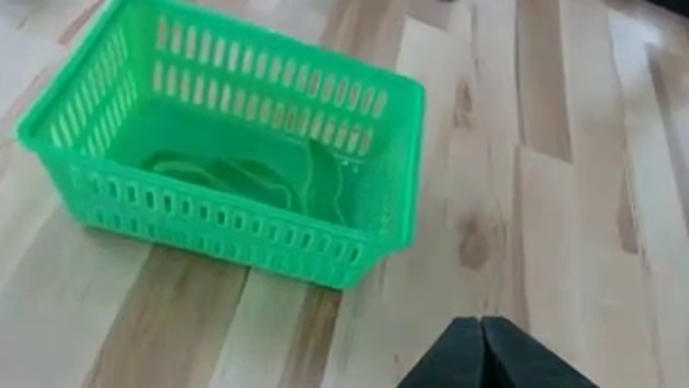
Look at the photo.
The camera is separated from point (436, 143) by 38.8 centimeters.
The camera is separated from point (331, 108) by 33.7 centimeters.
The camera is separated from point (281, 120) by 34.4 centimeters.
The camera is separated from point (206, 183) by 30.7 centimeters.
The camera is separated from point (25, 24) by 36.2 centimeters.
